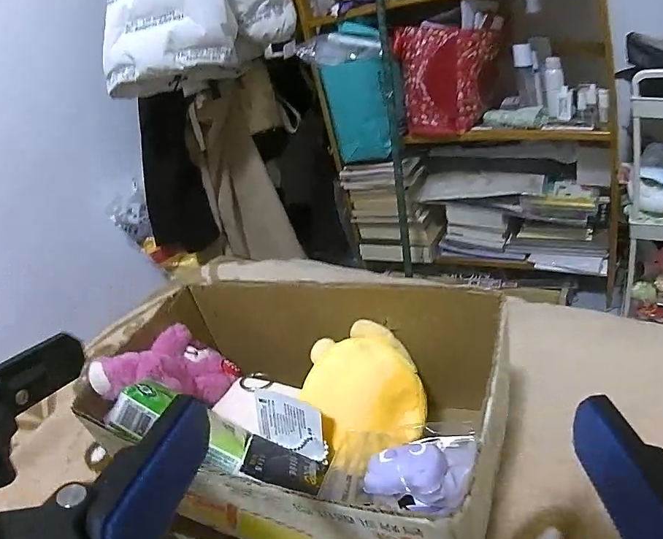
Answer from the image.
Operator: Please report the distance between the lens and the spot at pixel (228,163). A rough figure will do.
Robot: Approx. 116 cm
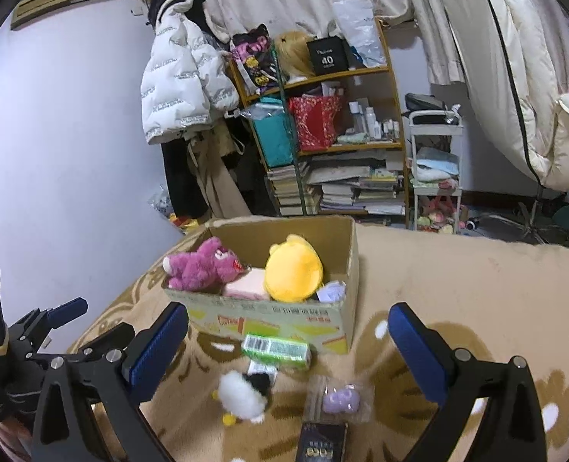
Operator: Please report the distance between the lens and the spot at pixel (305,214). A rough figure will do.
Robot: Approx. 106 cm
